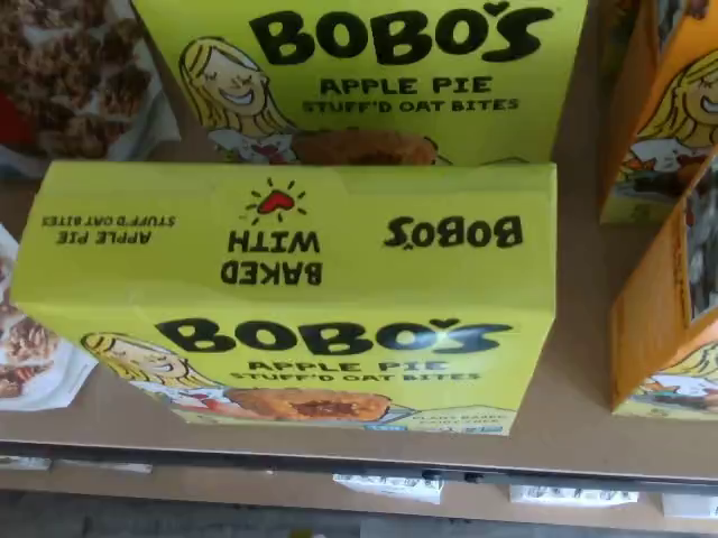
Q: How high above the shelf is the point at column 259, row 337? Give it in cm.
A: 13.3
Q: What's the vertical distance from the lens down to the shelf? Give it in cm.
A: 32.2
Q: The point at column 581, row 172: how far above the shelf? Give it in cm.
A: 0.0
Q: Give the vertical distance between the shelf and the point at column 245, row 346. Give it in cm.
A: 12.6
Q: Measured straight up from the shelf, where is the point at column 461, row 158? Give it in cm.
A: 5.9
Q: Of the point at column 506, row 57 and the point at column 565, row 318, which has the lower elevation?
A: point at column 565, row 318
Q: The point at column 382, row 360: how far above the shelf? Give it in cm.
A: 11.3
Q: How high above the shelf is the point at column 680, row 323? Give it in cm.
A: 10.7
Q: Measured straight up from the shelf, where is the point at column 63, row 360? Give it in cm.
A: 3.2
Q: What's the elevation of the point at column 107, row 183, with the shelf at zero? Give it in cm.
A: 15.3
